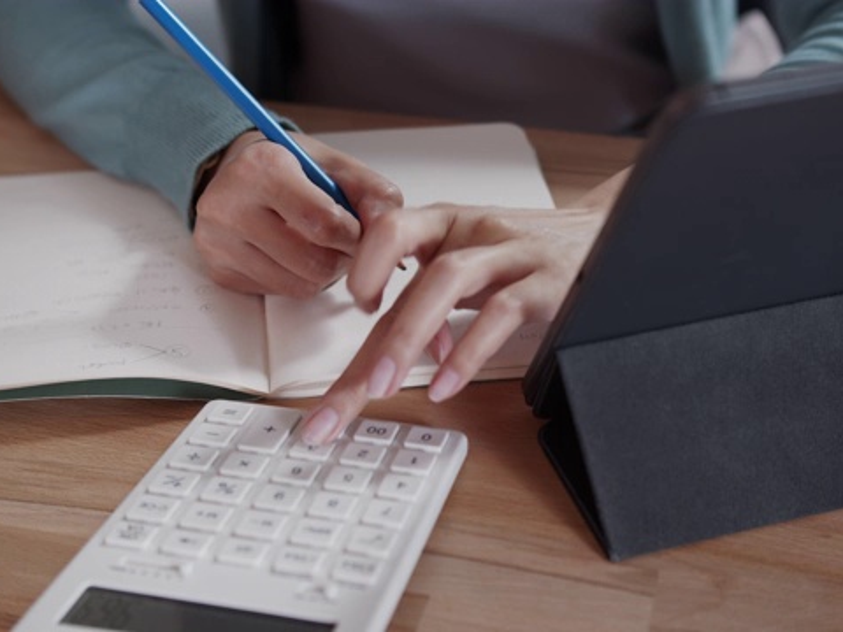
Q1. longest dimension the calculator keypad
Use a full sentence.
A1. A ruler laid along the calculator keypad would read about 10.0 centimeters.

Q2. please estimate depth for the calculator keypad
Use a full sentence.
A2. The distance between the lens and the calculator keypad is 58.9 centimeters.

